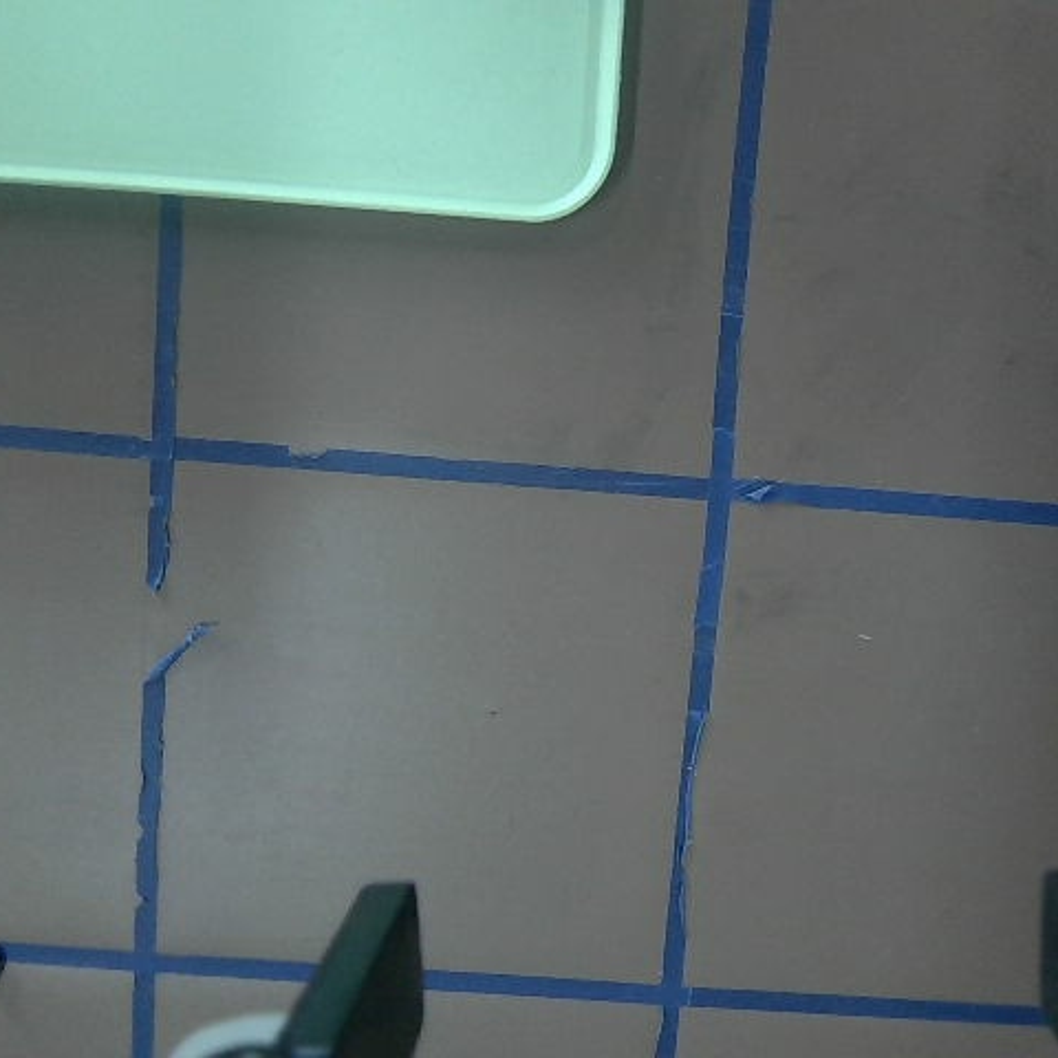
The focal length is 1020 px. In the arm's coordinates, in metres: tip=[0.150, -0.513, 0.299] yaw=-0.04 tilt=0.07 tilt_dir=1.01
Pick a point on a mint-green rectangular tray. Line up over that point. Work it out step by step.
Mint-green rectangular tray: at (463, 109)
Spot straight below the gripper: (658, 633)
Gap right in the picture ≈ -0.077 m
Gap up in the picture ≈ 0.225 m
Picture right, in the arm's axes = (cos(yaw), sin(yaw)) = (cos(-0.04), sin(-0.04)) = (0.999, -0.040)
Picture up, in the arm's axes = (-sin(yaw), cos(yaw)) = (0.040, 0.999)
Move = gap right × picture right + gap up × picture up = -0.077 × (0.999, -0.040) + 0.225 × (0.040, 0.999) = (-0.068, 0.228) m
Goal = tip + move = (0.150, -0.513) + (-0.068, 0.228) = (0.082, -0.285) m
Length of the move = √((-0.068)² + 0.228²) = 0.238 m
Lined up already (within 0.02 m)? 0.238 ≥ 0.02, so no
